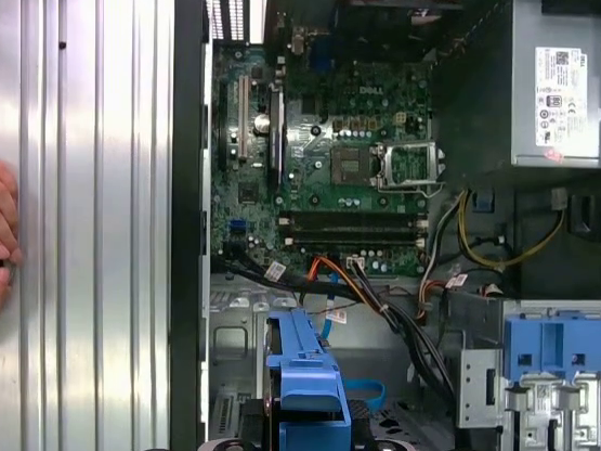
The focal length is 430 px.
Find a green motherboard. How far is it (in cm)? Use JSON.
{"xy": [326, 208], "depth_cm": 46.7}
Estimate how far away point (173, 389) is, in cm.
30.1
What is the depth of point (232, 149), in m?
0.46
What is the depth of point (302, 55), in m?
0.46
